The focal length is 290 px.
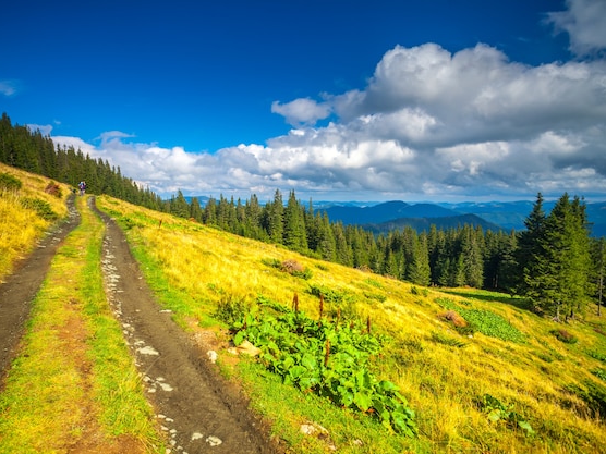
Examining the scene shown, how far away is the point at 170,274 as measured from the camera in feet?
43.5

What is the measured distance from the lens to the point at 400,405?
624 cm

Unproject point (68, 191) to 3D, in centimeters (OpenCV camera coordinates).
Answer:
(-4728, -712, 5557)

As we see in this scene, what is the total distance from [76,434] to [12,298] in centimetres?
680

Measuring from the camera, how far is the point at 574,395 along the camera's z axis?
11905mm

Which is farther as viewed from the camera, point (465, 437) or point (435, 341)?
point (435, 341)

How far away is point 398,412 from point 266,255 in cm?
2192

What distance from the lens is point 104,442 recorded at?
4.12 m

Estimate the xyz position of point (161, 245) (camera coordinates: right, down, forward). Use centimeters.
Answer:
(-910, 122, 1801)

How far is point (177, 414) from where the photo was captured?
516cm

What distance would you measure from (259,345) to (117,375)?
341cm

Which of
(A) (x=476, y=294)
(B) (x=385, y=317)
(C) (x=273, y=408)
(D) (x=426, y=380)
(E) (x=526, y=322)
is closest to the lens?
(C) (x=273, y=408)

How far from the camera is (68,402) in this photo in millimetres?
4698

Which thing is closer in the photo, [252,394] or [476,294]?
[252,394]

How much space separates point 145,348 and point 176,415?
2.65 m

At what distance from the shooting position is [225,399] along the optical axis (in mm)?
5794

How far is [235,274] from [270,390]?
10.1 meters

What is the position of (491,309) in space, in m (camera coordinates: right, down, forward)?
(21.08, 9.40, 33.34)

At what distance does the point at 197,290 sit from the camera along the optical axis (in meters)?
12.2

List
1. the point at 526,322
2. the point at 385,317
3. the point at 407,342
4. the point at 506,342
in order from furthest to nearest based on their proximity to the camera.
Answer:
the point at 526,322, the point at 506,342, the point at 385,317, the point at 407,342

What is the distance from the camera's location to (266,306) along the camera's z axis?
1257 centimetres

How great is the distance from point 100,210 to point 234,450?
40.9m

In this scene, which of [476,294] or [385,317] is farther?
[476,294]
